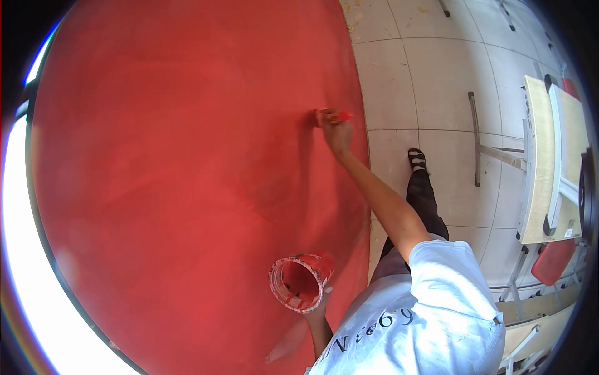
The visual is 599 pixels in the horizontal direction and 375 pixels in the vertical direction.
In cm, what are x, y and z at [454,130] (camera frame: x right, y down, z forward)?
(87.2, -36.8, 77.5)

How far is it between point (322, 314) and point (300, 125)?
0.444 metres

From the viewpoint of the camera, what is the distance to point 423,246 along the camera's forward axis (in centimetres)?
24.3

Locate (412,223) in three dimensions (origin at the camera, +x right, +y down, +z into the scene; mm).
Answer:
(199, 50, 296)

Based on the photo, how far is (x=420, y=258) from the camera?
0.221 m

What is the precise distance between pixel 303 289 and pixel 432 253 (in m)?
0.221

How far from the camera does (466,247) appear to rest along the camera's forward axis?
0.705 feet

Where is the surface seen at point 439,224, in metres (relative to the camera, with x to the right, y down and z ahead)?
(0.439, 0.091, 0.482)

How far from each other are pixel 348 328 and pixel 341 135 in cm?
38.6

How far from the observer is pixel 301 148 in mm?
508

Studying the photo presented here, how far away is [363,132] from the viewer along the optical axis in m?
1.066

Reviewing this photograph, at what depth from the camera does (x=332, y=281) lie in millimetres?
741

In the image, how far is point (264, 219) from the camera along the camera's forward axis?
1.316ft

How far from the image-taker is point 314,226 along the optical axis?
590 millimetres

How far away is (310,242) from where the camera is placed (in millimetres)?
573
